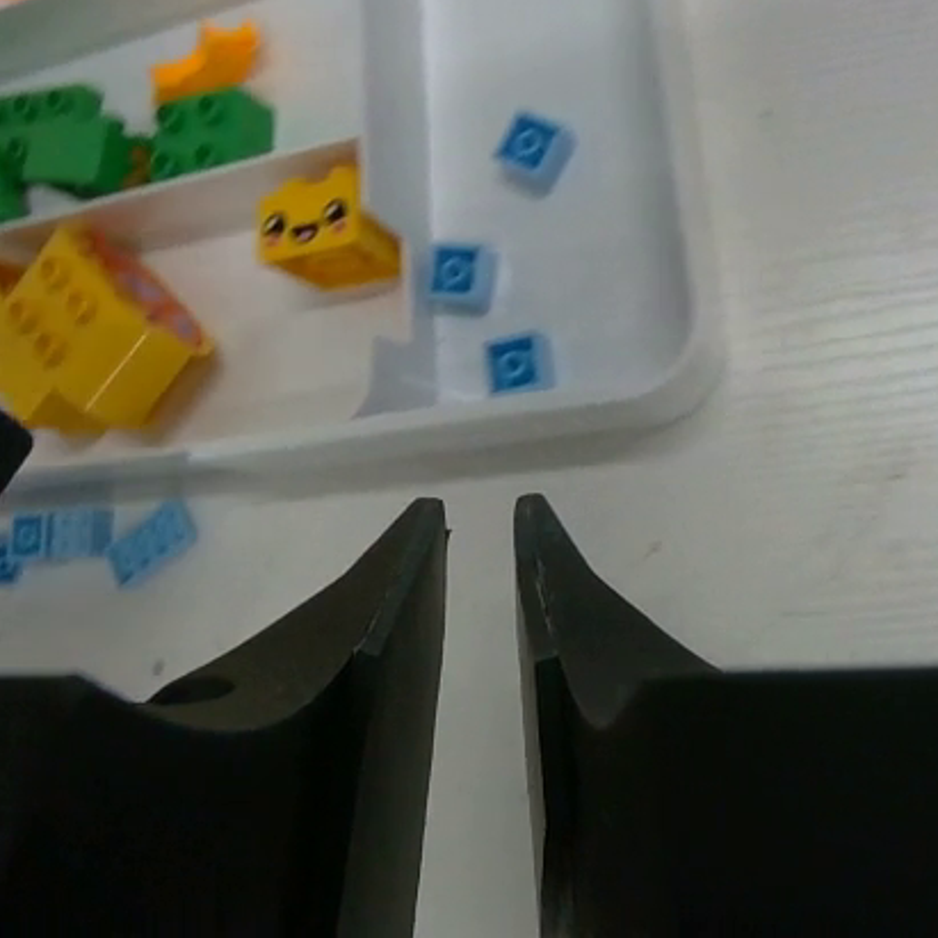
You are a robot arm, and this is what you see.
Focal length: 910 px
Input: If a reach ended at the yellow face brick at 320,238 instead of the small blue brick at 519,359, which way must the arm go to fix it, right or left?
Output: right
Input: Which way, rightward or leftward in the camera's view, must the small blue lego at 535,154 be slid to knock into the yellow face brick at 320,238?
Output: leftward
